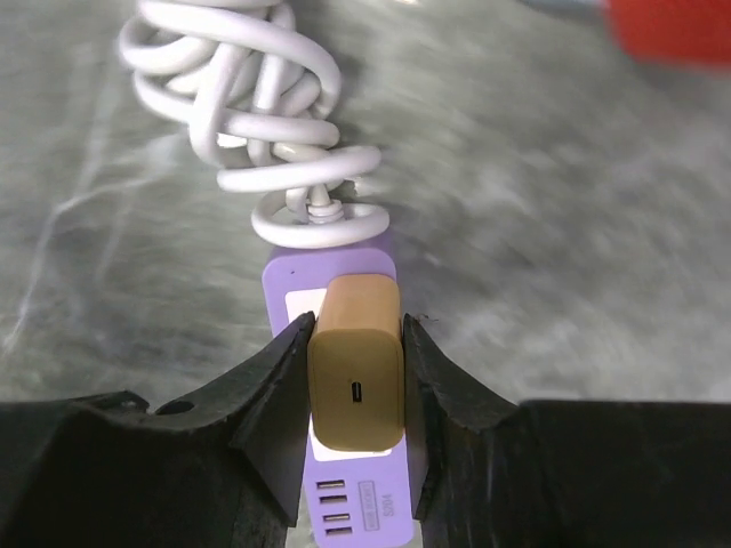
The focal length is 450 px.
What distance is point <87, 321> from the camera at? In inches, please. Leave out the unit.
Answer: 9.3
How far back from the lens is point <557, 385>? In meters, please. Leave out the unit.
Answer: 0.210
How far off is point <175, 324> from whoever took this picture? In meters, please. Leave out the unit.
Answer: 0.227
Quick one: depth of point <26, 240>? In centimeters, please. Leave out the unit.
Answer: 21.7
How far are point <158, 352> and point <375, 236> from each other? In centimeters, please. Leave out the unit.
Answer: 14.6
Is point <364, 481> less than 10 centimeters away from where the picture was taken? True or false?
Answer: False
